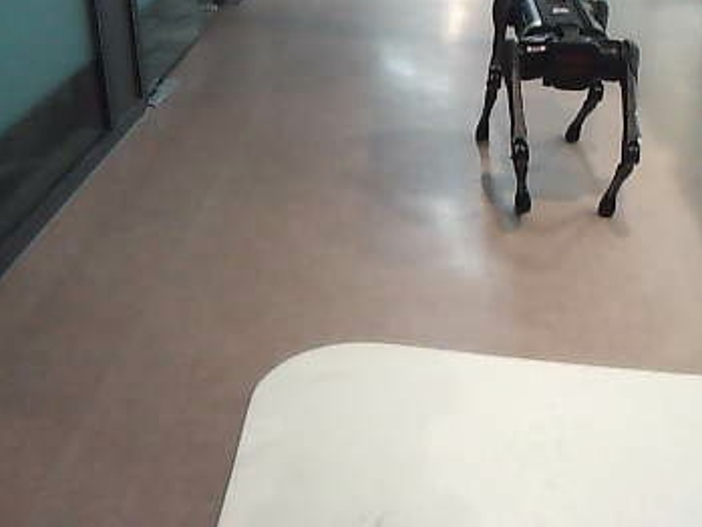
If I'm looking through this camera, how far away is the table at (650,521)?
Around 0.332 m.
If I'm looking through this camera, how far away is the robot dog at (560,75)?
Around 2.023 m.
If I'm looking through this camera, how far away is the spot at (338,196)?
Around 2.218 m.
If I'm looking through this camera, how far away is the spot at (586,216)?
Around 2.133 m.
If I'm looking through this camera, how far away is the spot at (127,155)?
Around 2.427 m.
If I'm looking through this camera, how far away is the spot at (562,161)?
Around 2.408 m.
